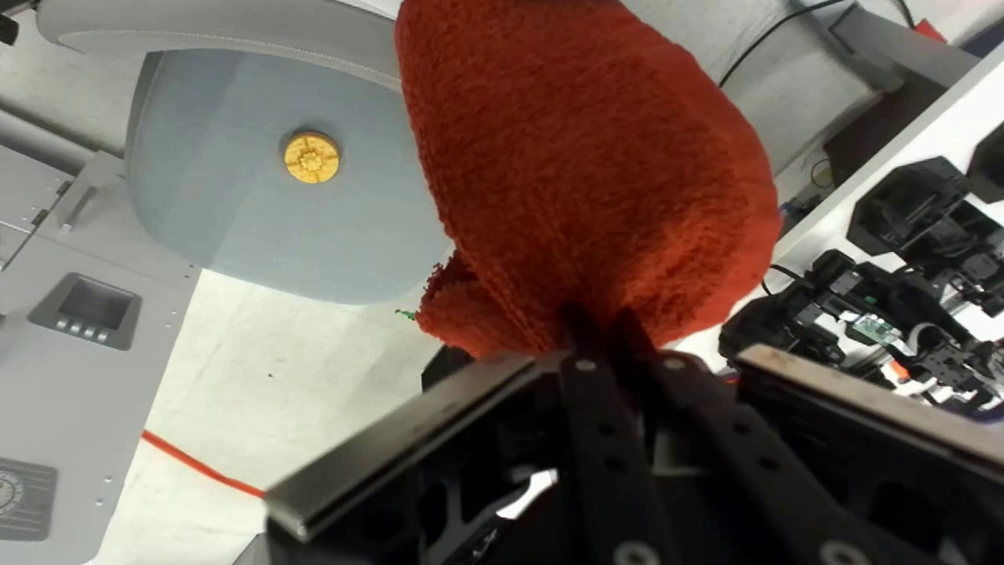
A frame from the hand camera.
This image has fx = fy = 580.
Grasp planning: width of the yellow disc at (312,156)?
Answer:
~7.6 cm
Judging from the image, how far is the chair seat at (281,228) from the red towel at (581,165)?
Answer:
~78.3 cm
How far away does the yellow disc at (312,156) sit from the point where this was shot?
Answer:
~79.3 cm
